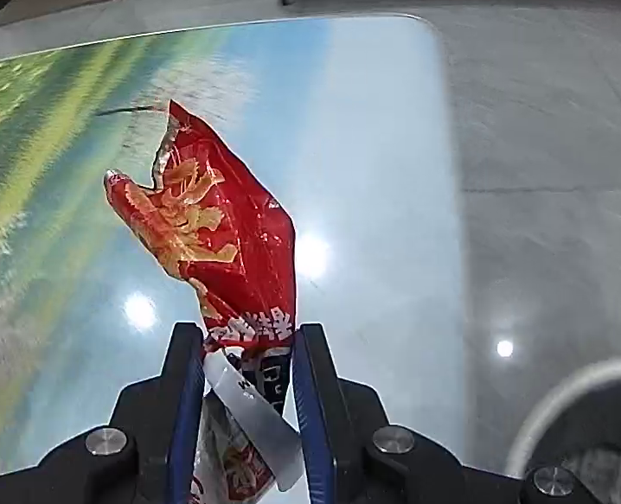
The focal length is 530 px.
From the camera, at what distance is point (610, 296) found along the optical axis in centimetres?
75.5

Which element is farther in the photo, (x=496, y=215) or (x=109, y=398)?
(x=496, y=215)

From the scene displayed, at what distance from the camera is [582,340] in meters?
0.72

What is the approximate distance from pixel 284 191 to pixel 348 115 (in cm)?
7.6

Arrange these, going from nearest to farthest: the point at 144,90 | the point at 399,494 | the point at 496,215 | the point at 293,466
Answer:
the point at 399,494 < the point at 293,466 < the point at 144,90 < the point at 496,215

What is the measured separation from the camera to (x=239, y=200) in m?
0.12

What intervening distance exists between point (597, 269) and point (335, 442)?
0.85m

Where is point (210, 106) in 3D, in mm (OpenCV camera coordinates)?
(-69, -101, 358)

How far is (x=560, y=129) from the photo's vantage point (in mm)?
1023

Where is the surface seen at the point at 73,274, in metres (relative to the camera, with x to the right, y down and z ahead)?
(-0.129, 0.014, 0.272)

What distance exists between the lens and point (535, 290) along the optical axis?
78.5 centimetres

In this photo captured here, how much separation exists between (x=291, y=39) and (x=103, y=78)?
0.16 meters

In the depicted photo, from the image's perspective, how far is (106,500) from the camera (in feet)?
0.22

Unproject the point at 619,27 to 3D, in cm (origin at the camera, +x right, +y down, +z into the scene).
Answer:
(94.1, -63.0, 128.6)

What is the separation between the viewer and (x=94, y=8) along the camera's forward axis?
179.0 cm

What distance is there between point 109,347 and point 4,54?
1.95m

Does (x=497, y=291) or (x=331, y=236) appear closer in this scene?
(x=331, y=236)

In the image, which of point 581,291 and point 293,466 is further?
point 581,291

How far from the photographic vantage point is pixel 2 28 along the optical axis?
186.8 centimetres

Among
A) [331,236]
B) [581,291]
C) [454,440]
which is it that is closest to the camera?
[454,440]

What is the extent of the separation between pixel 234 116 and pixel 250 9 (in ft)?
4.55

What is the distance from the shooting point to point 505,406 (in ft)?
2.21
